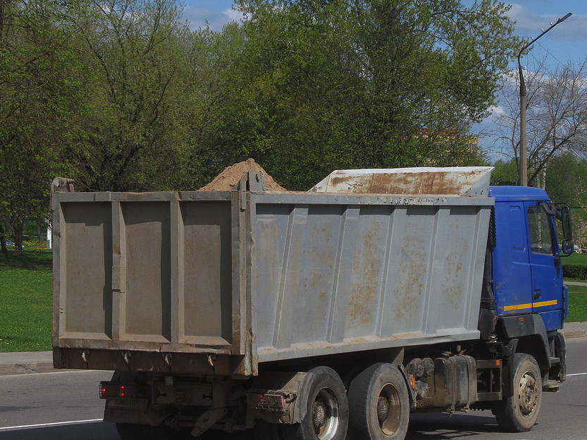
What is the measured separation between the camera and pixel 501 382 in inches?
407

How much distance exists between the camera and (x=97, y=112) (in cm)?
2708

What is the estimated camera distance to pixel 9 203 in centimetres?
1813

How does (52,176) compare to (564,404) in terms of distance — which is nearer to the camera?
(564,404)

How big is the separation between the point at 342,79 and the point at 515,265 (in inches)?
791

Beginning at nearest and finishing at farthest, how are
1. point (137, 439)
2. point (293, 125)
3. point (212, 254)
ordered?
point (212, 254) < point (137, 439) < point (293, 125)

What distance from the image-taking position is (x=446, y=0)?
116 feet

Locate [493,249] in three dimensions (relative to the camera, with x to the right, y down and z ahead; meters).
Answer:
(2.34, 0.34, 10.24)

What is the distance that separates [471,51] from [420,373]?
79.6 feet

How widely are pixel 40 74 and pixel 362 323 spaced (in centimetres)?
1134

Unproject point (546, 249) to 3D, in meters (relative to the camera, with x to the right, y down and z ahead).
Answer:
(3.20, 0.38, 11.10)

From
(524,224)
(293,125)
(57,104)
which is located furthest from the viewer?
(293,125)

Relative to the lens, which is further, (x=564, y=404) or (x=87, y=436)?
(x=564, y=404)

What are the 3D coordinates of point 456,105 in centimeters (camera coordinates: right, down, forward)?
(584, -408, 3132)

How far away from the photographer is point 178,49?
38.5 meters

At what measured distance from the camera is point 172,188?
38091 millimetres

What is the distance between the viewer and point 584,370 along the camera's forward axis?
673 inches

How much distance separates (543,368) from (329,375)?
410 cm

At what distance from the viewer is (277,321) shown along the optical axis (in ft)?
25.2

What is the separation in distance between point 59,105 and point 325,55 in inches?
563

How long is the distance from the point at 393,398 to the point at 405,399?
15 centimetres

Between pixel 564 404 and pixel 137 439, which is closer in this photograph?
pixel 137 439

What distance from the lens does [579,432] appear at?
412 inches
